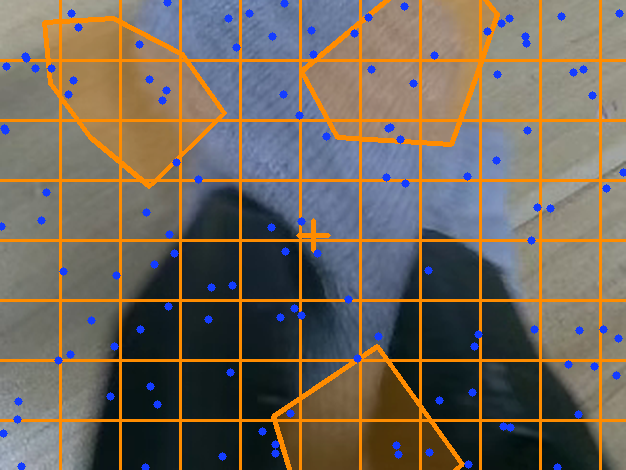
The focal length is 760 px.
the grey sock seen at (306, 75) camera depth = 9.4 cm
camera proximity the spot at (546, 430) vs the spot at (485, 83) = the spot at (546, 430)
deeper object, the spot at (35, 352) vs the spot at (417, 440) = the spot at (35, 352)
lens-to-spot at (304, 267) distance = 7.7 cm
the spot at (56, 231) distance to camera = 10.9 cm
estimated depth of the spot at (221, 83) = 9.1 cm
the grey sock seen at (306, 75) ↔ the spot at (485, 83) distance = 4.5 cm
